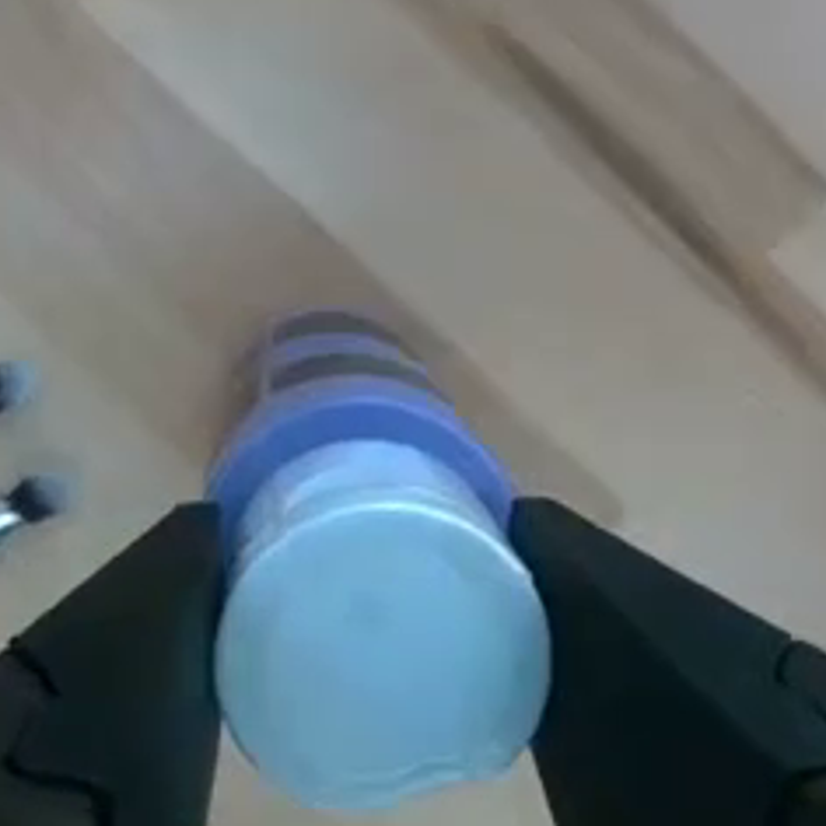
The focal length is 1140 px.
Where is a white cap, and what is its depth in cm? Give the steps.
Pixel: (383, 638)
Edge pixels: (222, 624), (544, 624)
Size in the image = 544 - 222 = 322 px
Actual size ≈ 2.5 cm
Distance = focal length * actual size / size in the image = 1140 * 2.5 / 322 = 8.9 cm
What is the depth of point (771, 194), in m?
0.177
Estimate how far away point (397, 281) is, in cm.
18.4
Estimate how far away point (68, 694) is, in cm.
6.7
